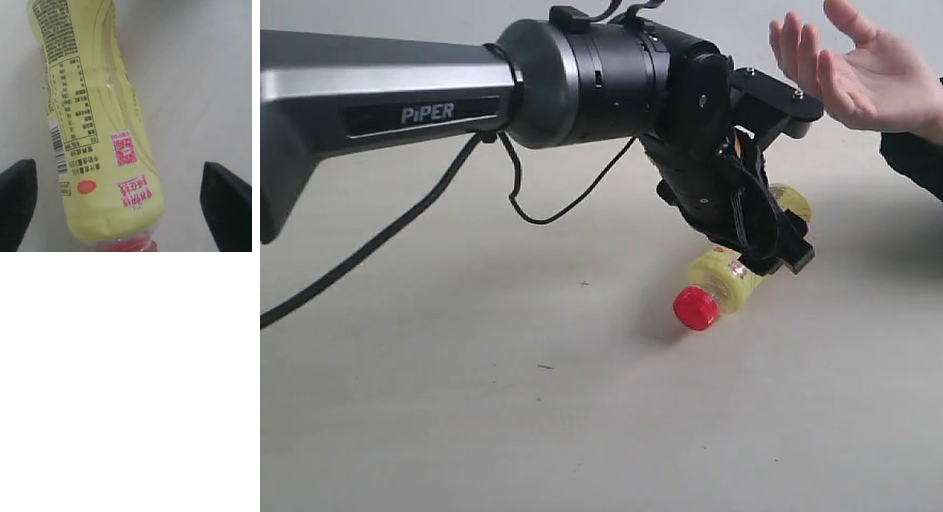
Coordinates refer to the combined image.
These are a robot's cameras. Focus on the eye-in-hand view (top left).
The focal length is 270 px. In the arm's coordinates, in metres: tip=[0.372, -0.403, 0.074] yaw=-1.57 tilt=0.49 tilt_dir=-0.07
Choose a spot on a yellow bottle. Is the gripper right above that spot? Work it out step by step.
Yellow bottle: pixel (94, 127)
Where the gripper would land: (120, 174)
Error right in the image ≈ -0.014 m
Error up in the image ≈ 0.025 m
Image right, in the arm's axes = (cos(yaw), sin(yaw)) = (cos(-1.57), sin(-1.57)) = (0.001, -1.000)
Image up, in the arm's axes = (-sin(yaw), cos(yaw)) = (1.000, 0.001)
Move = error right × image right + error up × image up = -0.014 × (0.001, -1.000) + 0.025 × (1.000, 0.001) = (0.025, 0.014) m
New position = tip + move = (0.372, -0.403) + (0.025, 0.014) = (0.397, -0.389) m
Length of the move = √(0.025² + 0.014²) = 0.029 m
Lined up (within 0.02 m)? 0.029 ≥ 0.02, so no
